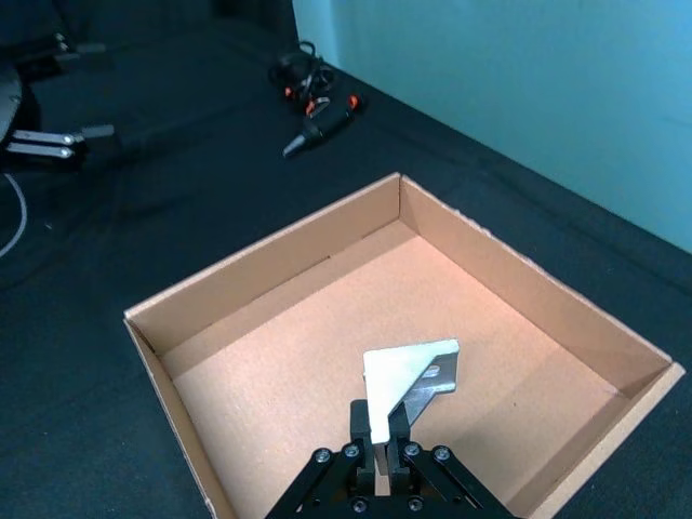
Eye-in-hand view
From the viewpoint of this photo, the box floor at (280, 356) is 25.4 centimeters away.
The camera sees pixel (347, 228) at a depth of 30.1 centimeters.
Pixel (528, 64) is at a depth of 61.2 centimeters.
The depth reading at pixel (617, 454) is 20.9 centimeters.
